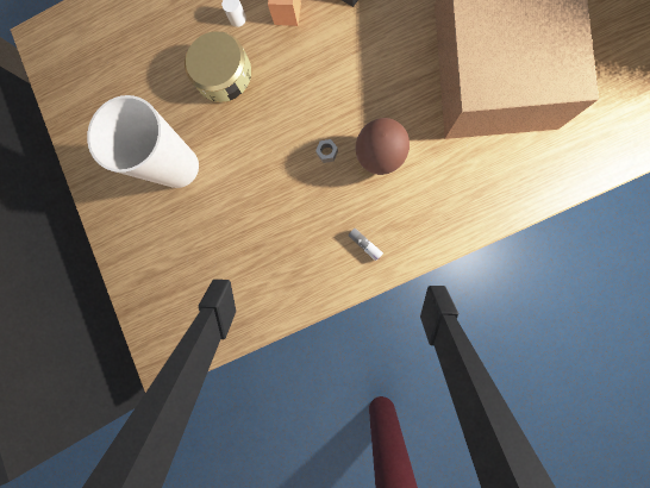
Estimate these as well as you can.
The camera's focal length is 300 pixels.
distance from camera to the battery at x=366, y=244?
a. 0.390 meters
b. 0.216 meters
a. 0.390 meters
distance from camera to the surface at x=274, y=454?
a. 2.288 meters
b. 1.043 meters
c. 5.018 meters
b. 1.043 meters
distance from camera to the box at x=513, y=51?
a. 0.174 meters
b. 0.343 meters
b. 0.343 meters
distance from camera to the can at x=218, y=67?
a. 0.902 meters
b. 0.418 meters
b. 0.418 meters
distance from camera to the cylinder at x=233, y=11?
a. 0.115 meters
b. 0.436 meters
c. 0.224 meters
b. 0.436 meters
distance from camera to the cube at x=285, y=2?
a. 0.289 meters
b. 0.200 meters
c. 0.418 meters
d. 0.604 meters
c. 0.418 meters
